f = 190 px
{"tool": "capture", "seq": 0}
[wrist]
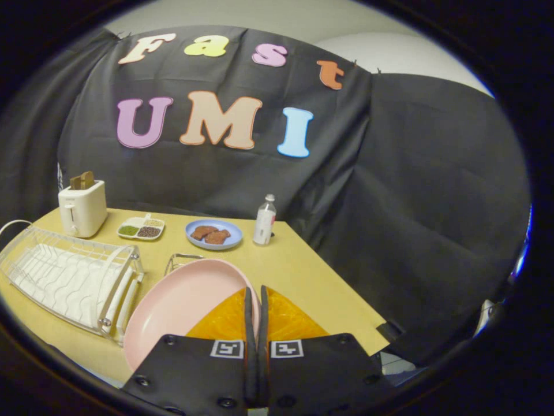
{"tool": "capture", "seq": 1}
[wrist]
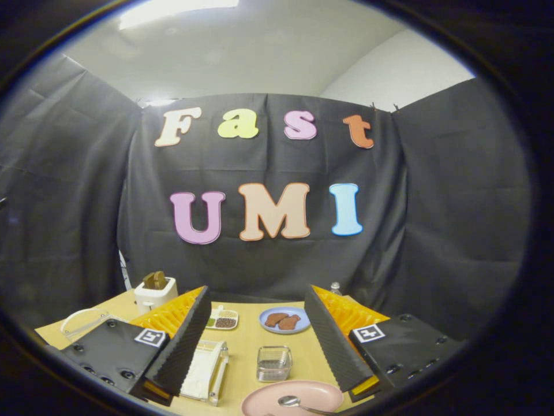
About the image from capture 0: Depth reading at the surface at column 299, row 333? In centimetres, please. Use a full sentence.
The range from the camera to the surface at column 299, row 333 is 7.7 centimeters.

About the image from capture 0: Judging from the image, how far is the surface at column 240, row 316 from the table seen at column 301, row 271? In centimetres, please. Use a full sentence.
Between the surface at column 240, row 316 and the table seen at column 301, row 271, the distance is 50.2 centimeters.

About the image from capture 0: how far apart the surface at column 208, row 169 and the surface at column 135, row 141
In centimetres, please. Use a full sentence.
From the surface at column 208, row 169 to the surface at column 135, row 141 it is 41.5 centimeters.

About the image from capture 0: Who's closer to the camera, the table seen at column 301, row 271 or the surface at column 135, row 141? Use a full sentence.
Of the table seen at column 301, row 271 and the surface at column 135, row 141, the shallower in depth is the table seen at column 301, row 271.

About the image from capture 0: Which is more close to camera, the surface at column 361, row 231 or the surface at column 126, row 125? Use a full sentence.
Of the surface at column 361, row 231 and the surface at column 126, row 125, the camera is closer to the surface at column 126, row 125.

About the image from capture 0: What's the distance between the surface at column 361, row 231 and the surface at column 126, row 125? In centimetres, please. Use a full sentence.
In the real scene, the surface at column 361, row 231 and the surface at column 126, row 125 are separated by 139.6 centimeters, point to point.

